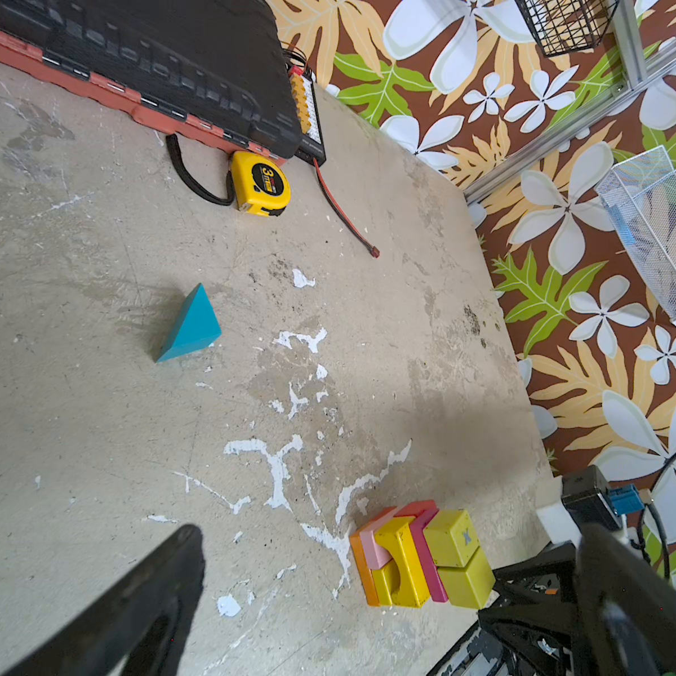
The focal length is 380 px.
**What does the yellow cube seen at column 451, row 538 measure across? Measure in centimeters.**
3.9 cm

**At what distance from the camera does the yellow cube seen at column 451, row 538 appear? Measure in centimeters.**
29.3 cm

